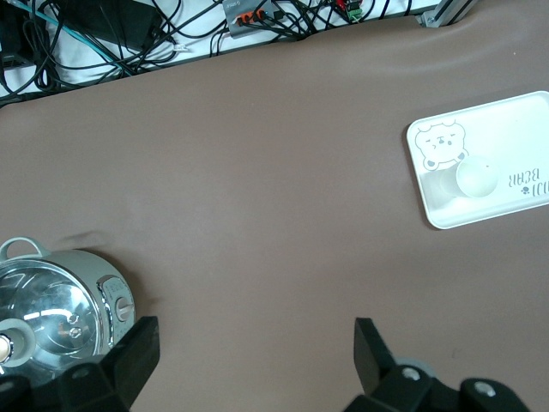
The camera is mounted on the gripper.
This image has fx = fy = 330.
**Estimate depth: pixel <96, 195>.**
~66.0 cm.

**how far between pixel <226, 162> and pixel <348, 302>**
~36.6 cm.

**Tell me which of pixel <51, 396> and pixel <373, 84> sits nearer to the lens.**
Pixel <51, 396>.

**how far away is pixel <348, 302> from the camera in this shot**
~64.9 cm.

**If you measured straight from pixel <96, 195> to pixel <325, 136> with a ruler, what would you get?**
~47.2 cm.

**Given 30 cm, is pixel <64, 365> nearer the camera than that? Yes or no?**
No.

